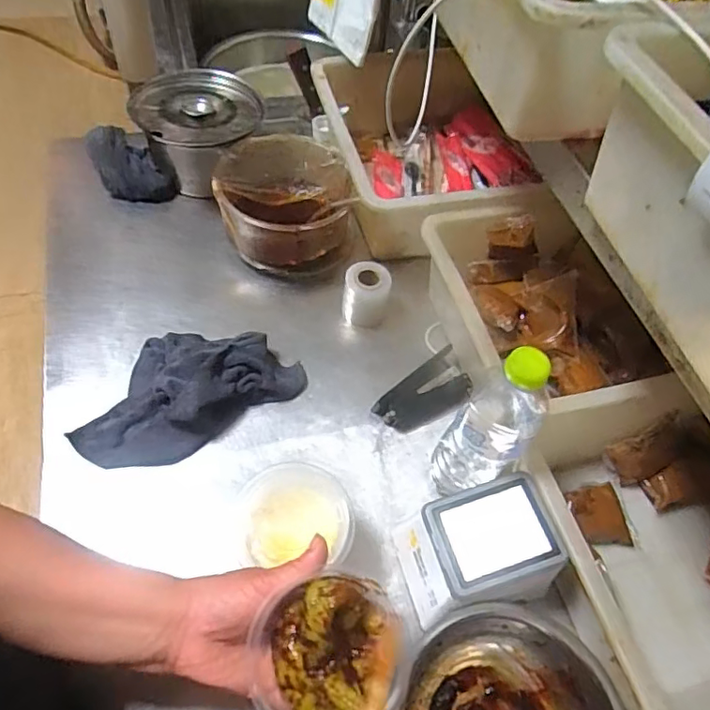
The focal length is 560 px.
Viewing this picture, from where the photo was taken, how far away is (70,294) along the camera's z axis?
68.2 cm

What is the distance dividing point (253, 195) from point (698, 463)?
613 mm

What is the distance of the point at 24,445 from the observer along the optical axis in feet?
4.470

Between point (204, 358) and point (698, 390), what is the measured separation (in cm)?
44.2

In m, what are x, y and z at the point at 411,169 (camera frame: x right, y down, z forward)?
(0.087, -0.286, 0.861)

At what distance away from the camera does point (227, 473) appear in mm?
580

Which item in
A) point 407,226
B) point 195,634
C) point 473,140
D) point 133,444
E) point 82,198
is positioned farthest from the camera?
point 473,140

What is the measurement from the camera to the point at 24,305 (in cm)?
159.4

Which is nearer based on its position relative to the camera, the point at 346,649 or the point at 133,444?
the point at 346,649

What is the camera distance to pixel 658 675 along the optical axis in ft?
1.683

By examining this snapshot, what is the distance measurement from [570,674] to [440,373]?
0.313m

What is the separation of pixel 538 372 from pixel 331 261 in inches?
16.01

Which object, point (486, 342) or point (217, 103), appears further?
point (217, 103)

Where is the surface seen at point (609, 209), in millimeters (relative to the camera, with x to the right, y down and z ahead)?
(174, -99, 381)

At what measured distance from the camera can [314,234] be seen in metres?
0.681

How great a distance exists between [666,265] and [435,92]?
65.3 cm

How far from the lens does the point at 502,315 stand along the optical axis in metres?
0.630

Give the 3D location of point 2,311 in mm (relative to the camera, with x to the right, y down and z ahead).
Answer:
(-998, -122, 1581)

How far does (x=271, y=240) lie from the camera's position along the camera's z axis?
69.0 cm

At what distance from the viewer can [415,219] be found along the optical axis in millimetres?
688

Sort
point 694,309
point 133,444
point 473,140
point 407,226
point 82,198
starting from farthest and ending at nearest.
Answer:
point 473,140 > point 82,198 > point 407,226 > point 133,444 > point 694,309

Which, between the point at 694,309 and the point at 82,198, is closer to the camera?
the point at 694,309

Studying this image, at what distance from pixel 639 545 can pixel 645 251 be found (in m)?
0.361
